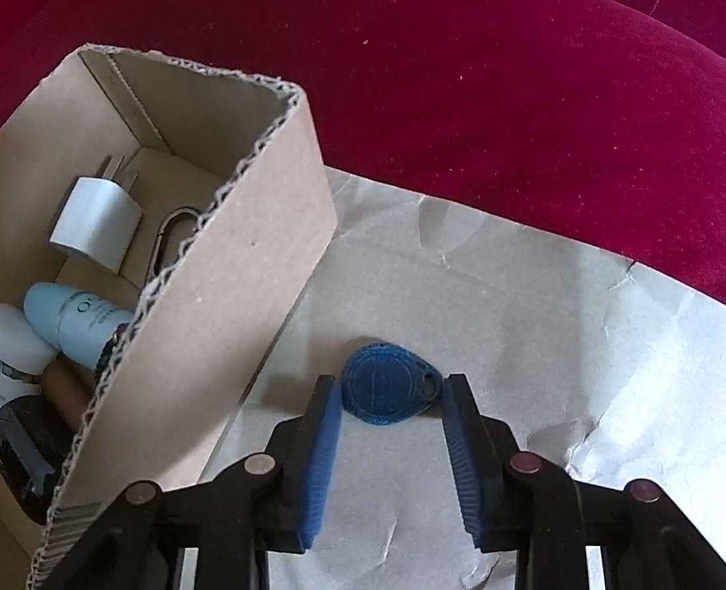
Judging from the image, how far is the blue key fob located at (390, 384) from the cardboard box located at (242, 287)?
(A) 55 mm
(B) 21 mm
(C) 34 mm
A
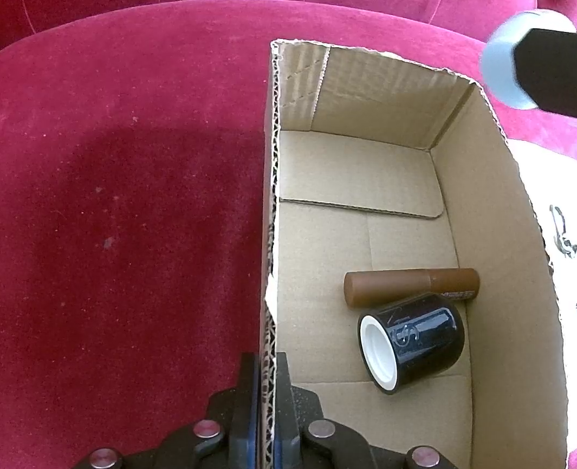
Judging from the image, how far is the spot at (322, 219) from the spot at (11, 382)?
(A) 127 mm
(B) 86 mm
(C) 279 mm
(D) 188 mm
D
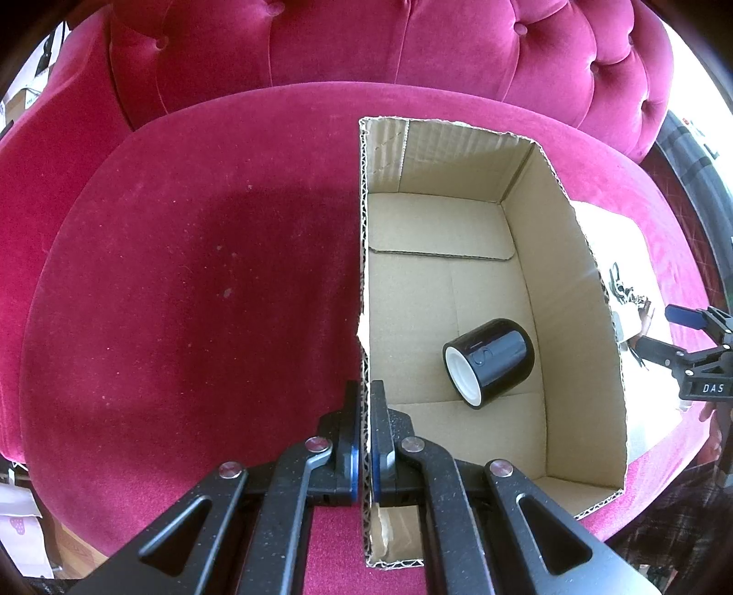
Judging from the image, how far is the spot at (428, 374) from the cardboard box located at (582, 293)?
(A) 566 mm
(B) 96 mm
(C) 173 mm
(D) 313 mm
B
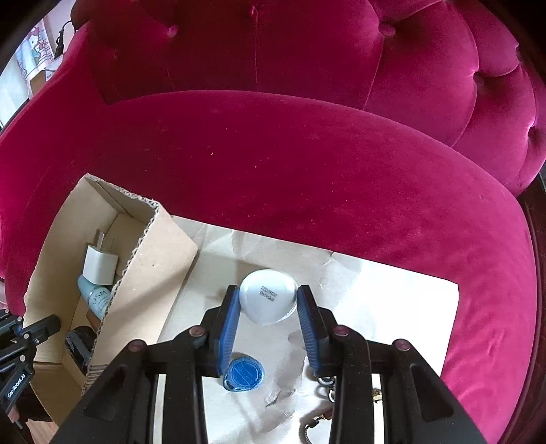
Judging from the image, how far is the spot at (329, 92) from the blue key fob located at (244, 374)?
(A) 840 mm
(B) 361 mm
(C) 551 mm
B
